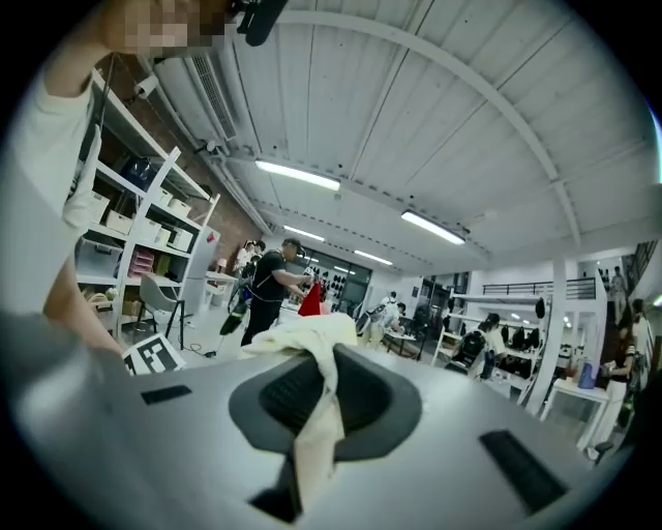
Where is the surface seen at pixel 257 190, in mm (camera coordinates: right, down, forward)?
(-1908, -1918, 3419)

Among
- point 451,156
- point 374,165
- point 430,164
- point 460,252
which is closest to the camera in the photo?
point 451,156

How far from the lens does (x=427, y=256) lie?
13.295 feet

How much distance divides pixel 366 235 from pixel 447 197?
2.43 meters

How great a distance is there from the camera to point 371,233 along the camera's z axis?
395.4cm

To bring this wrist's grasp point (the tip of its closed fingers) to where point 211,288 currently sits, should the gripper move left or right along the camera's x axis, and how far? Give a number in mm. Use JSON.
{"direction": "left", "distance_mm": 2358}

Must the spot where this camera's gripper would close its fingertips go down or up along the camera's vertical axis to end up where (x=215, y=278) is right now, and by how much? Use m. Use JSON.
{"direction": "down", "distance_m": 0.171}

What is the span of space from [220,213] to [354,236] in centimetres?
350.8

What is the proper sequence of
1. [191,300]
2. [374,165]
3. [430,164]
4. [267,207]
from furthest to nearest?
[267,207]
[191,300]
[374,165]
[430,164]

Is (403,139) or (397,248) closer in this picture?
(403,139)

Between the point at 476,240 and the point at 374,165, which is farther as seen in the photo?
the point at 476,240

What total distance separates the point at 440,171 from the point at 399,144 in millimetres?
609

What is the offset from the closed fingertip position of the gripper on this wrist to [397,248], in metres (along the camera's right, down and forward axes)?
(1.899, -0.606, 4.252)

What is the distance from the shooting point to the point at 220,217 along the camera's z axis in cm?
306.9

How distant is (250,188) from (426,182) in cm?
376.9

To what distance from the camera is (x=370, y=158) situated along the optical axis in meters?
1.74

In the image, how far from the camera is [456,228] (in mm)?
2401

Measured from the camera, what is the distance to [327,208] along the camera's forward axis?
3.40 m

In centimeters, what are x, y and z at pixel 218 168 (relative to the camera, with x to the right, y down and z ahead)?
(-201.6, -175.1, 208.3)

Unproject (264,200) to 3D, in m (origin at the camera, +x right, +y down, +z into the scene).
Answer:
(-1.891, -1.845, 3.845)

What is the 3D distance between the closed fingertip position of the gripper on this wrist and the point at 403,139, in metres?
2.03

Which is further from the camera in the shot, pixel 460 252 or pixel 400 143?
pixel 460 252

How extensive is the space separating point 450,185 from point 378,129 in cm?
119.0

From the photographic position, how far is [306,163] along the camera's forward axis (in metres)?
2.14

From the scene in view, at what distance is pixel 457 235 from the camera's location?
6.806 ft

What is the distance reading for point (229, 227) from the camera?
3499 mm

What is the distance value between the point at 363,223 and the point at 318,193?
1.29 meters
